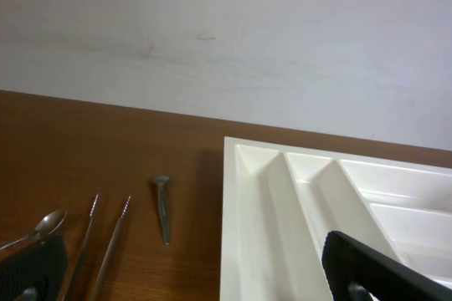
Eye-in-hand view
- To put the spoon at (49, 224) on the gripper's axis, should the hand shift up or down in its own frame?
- You'd move down.
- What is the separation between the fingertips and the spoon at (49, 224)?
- The gap is 27.0 cm.
